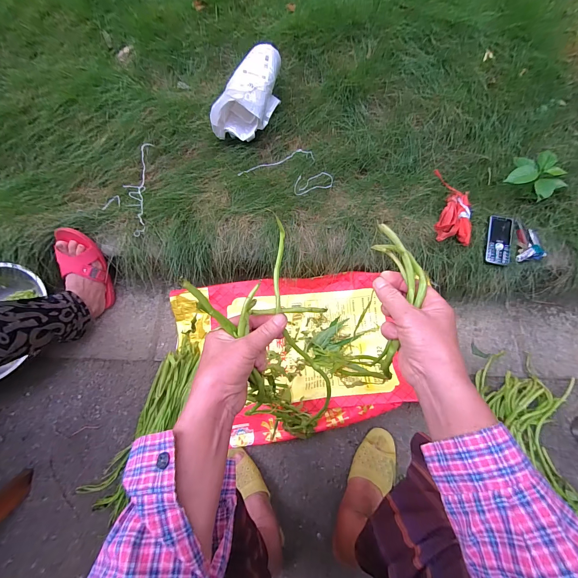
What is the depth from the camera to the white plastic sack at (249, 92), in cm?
83.8
